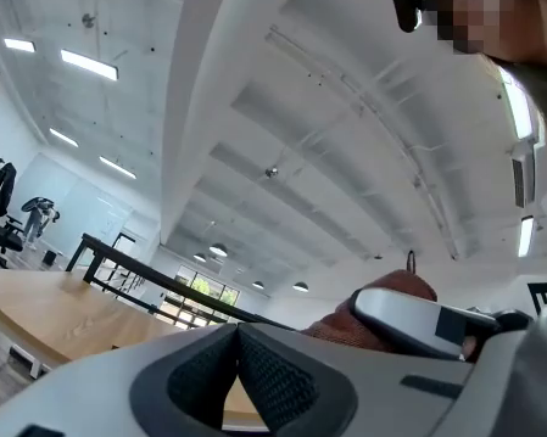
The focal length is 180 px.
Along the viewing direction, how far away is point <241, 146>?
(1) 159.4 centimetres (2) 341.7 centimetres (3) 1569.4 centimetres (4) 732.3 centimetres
2
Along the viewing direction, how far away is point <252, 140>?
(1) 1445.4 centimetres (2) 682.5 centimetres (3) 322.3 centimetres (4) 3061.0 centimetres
3
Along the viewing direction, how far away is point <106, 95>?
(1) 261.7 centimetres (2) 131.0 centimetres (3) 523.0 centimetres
1
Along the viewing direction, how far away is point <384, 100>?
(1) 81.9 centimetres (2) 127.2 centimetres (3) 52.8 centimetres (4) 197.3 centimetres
4
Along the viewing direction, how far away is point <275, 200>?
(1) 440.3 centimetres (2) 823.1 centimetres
1
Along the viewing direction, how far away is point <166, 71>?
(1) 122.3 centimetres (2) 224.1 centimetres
2
